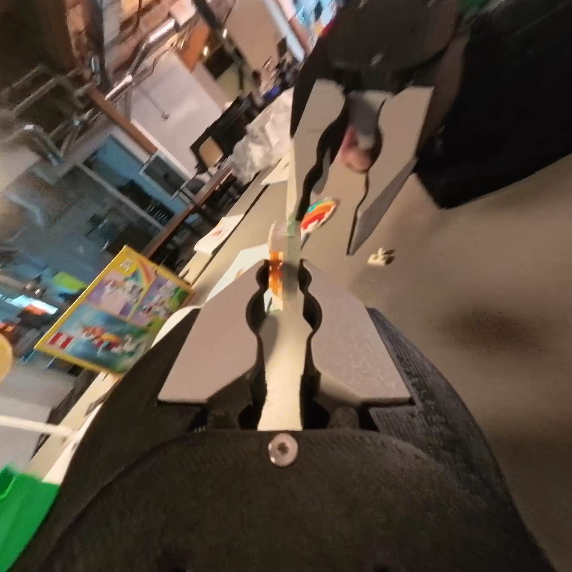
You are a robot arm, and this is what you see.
<question>how far away is the point at (120, 115) from the camera in this shot
A) 100.4 centimetres
B) 412.4 centimetres
C) 836.0 centimetres
D) 203.4 centimetres</question>
<answer>B</answer>
<question>Which is the far one, the point at (256, 12) or the point at (234, 401)?
A) the point at (234, 401)
B) the point at (256, 12)</question>
<answer>B</answer>
<question>Is the point at (217, 347) more in the foreground than the point at (68, 547)?
A) Yes
B) No</question>
<answer>B</answer>
<question>how far is the point at (217, 347) from the point at (120, 115) in real life
A) 1047.5 centimetres
B) 315.2 centimetres
C) 574.6 centimetres</question>
<answer>C</answer>
<question>How far is it from the point at (256, 12) over to the point at (234, 401)?
A) 745.4 centimetres
B) 1476.9 centimetres
C) 376.2 centimetres
D) 189.8 centimetres</question>
<answer>A</answer>
